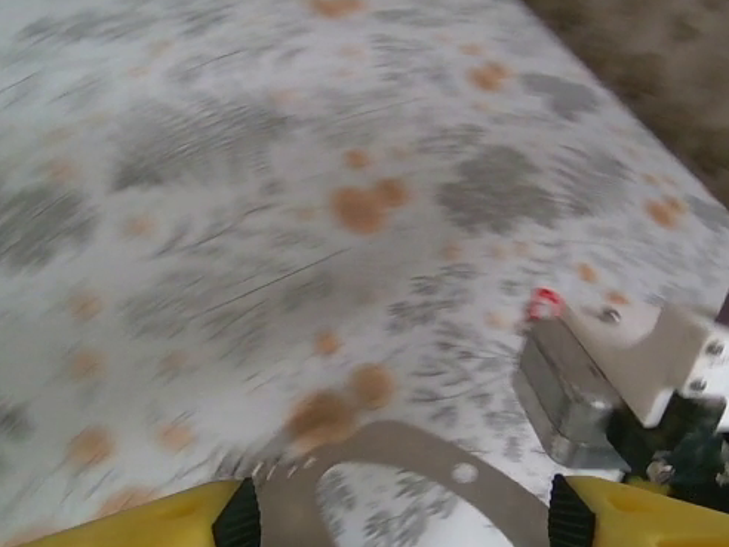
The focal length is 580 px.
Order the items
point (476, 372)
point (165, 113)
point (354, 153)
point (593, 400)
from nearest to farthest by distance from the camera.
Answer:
point (593, 400)
point (476, 372)
point (165, 113)
point (354, 153)

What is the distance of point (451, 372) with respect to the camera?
1.239ft

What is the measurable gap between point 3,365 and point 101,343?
44 millimetres

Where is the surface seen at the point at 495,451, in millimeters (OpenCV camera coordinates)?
(82, 112, 355)

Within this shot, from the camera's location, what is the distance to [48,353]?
29.1cm

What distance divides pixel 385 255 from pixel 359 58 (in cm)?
23.6

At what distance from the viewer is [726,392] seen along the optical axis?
0.407 feet

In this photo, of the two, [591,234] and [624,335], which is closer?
[624,335]

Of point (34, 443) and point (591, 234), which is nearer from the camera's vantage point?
point (34, 443)

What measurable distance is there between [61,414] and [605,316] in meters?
0.248

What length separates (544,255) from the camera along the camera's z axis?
48.8 centimetres

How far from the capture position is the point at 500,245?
0.473m

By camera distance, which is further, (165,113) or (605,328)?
(165,113)

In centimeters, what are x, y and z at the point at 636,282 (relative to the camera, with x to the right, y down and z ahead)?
(25.1, 0.8, 51.9)

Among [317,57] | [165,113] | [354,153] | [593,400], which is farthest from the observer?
[317,57]

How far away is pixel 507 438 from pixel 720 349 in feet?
0.864

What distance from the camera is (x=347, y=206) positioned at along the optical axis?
0.432 meters

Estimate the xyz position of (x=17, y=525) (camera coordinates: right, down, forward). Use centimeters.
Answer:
(-14.6, 10.6, 24.5)

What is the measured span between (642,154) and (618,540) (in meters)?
0.699

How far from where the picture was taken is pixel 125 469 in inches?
10.74

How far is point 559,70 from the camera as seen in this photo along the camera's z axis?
718 millimetres

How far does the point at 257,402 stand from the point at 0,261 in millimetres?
153

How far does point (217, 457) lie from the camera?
0.291 meters
